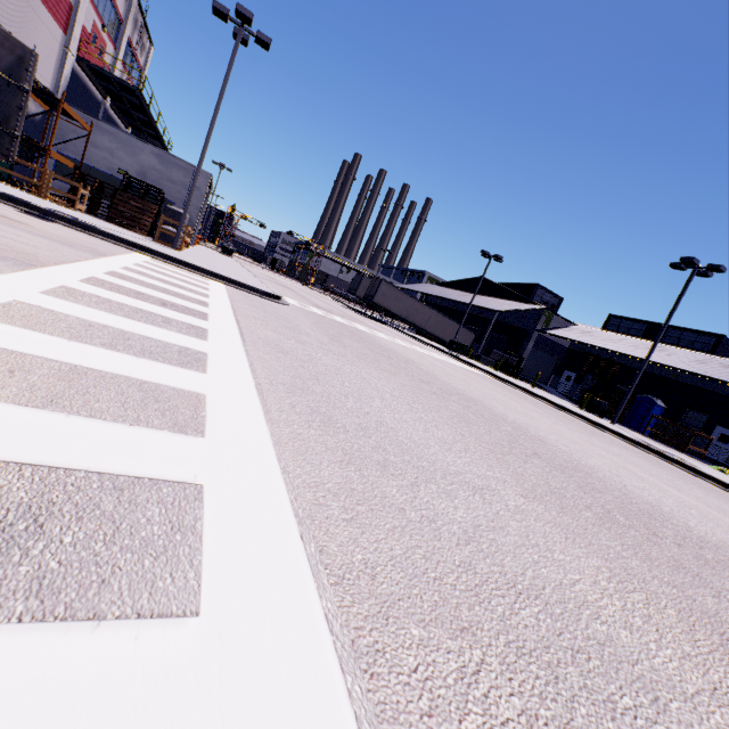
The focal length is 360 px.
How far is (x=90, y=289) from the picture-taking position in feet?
17.2

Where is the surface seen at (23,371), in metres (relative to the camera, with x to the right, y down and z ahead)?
(-2.33, 0.05, 2.48)

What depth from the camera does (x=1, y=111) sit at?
8602 mm

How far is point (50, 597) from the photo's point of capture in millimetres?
1225

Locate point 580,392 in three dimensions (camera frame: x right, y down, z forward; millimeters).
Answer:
(21689, 2804, 36625)

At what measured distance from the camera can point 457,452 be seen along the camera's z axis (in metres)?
4.66

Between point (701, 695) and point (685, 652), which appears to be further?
point (685, 652)

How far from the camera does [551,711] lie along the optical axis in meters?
1.57

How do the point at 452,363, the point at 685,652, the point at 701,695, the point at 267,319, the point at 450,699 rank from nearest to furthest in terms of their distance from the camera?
the point at 450,699 < the point at 701,695 < the point at 685,652 < the point at 267,319 < the point at 452,363

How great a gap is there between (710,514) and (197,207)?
89.5ft

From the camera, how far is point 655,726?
171cm

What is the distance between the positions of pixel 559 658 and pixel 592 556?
173 cm

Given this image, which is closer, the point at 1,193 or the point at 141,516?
the point at 141,516

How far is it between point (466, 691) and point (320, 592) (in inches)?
27.9

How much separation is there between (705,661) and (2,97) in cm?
1478

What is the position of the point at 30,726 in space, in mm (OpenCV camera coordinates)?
(-848, 918, 925)

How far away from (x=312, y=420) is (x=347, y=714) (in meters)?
2.62

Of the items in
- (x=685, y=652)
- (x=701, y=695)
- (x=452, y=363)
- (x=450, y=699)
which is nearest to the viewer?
(x=450, y=699)

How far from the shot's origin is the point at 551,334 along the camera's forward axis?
123 ft

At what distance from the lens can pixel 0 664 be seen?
1014 mm

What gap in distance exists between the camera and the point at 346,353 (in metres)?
9.04

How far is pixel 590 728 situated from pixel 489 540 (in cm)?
125

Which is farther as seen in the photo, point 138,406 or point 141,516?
point 138,406
